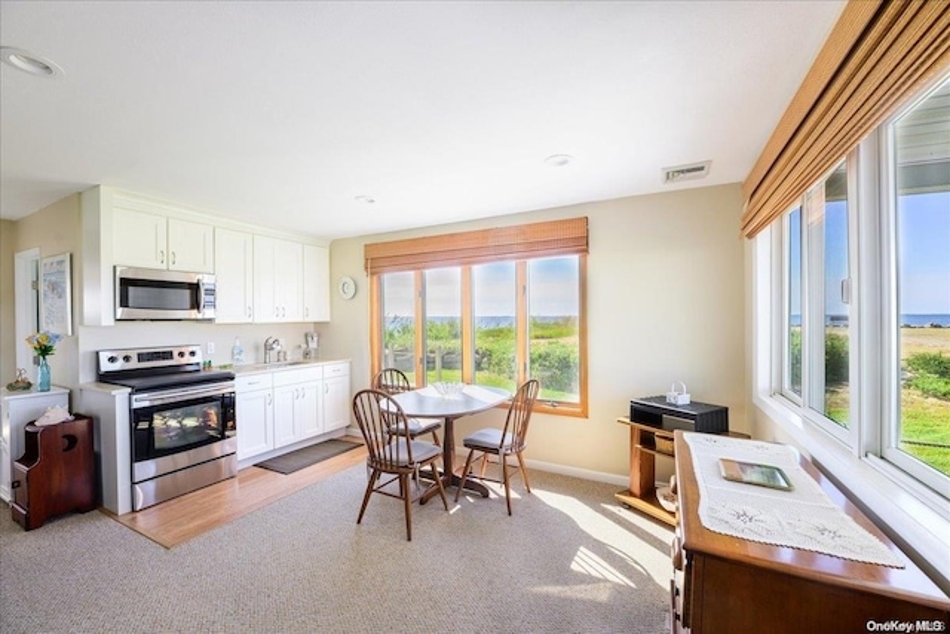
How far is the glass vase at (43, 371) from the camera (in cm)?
304.9
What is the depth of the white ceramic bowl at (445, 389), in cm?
336.6
